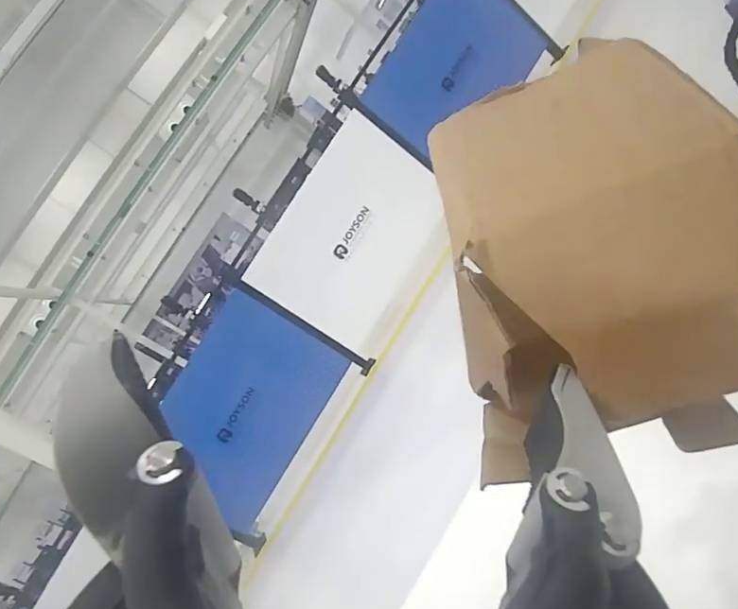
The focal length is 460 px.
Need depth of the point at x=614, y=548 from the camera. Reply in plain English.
The point at x=614, y=548 appears at a camera distance of 0.074 metres.

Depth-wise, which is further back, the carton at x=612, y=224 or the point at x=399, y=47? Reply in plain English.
Between the carton at x=612, y=224 and the point at x=399, y=47, the greater distance from the camera belongs to the point at x=399, y=47.

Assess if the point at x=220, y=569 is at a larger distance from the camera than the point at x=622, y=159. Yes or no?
No

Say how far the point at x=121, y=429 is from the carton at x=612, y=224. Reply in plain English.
In the real scene, the point at x=121, y=429 and the carton at x=612, y=224 are separated by 0.131 metres, point to point.

